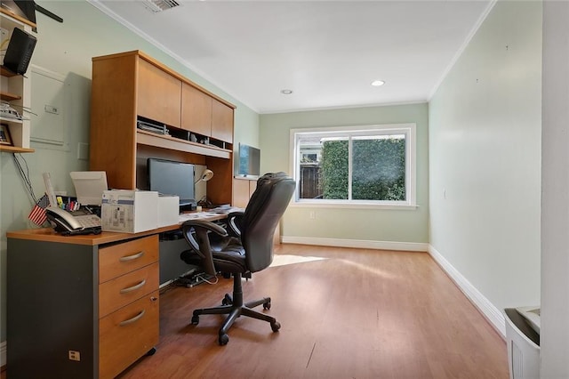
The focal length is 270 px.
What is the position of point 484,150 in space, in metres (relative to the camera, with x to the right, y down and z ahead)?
(1.60, -0.31, 2.16)

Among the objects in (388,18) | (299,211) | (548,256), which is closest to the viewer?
(548,256)

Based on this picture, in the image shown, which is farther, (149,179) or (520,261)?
(149,179)

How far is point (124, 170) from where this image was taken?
184 centimetres

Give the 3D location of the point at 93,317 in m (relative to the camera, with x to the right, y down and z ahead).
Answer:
(-0.89, 0.60, 1.27)

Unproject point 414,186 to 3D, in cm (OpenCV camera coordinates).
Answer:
(207, -5, 430)

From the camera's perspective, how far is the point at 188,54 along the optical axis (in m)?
2.80

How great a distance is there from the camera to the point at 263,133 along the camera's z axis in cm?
502

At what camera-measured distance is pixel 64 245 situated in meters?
1.30

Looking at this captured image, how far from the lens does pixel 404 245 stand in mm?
4316

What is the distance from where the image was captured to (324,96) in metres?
4.09

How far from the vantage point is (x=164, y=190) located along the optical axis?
2.43m

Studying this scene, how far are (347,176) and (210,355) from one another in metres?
3.70

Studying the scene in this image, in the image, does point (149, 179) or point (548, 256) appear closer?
point (548, 256)

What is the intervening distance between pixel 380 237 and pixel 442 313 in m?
2.26

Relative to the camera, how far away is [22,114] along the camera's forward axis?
1.44 m

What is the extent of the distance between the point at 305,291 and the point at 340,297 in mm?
340

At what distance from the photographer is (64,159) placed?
1.81m

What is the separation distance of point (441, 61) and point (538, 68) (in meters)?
1.64

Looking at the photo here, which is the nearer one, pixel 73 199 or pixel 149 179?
pixel 73 199

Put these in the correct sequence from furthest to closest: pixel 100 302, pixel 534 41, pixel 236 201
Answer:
pixel 236 201 → pixel 534 41 → pixel 100 302

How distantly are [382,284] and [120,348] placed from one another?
7.81 ft

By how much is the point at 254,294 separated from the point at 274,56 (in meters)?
2.40
